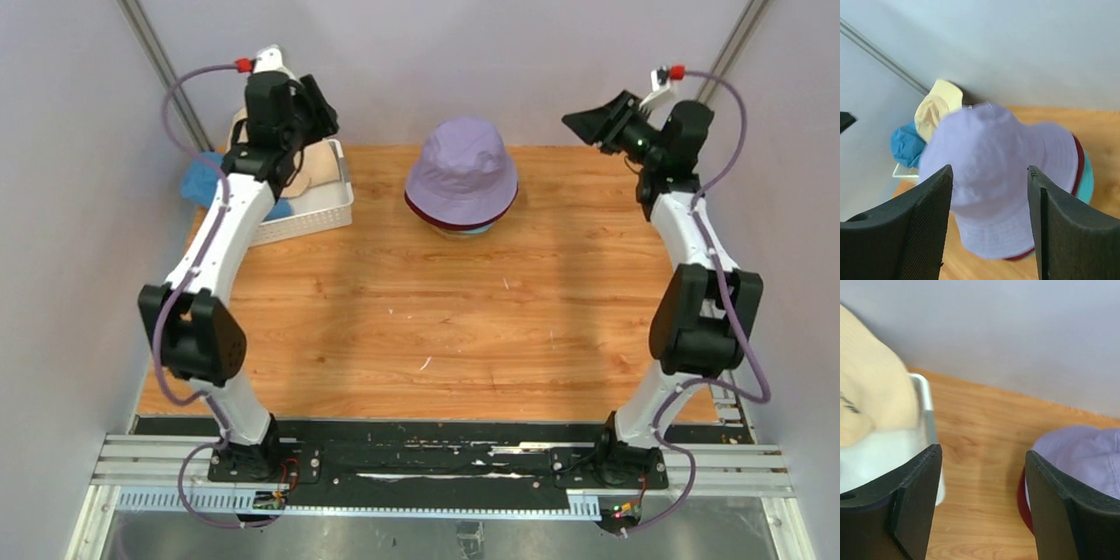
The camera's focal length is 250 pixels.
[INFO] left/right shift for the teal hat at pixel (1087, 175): 12.4 centimeters right
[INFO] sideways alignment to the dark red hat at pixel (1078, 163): 10.9 centimeters right
